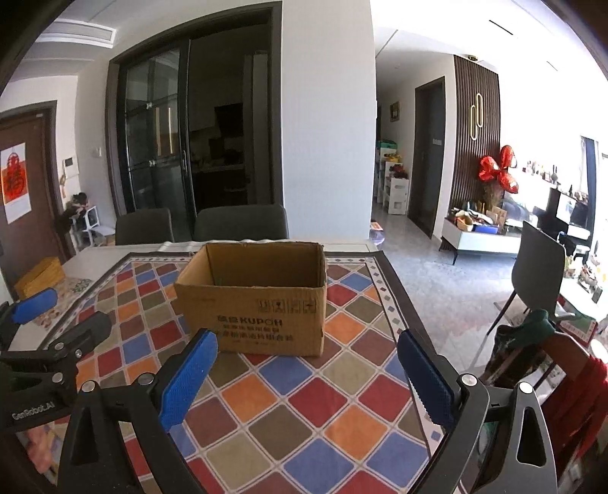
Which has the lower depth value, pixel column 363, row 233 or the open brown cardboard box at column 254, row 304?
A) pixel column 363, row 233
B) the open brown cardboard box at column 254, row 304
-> B) the open brown cardboard box at column 254, row 304
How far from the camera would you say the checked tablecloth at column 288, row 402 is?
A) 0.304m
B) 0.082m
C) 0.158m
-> A) 0.304m
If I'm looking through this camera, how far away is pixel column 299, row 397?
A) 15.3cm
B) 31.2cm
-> B) 31.2cm
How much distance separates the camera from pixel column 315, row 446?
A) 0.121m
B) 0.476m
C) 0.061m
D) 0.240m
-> D) 0.240m
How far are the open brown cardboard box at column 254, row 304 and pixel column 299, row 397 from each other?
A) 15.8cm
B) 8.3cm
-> A) 15.8cm
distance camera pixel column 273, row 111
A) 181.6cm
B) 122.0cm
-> B) 122.0cm
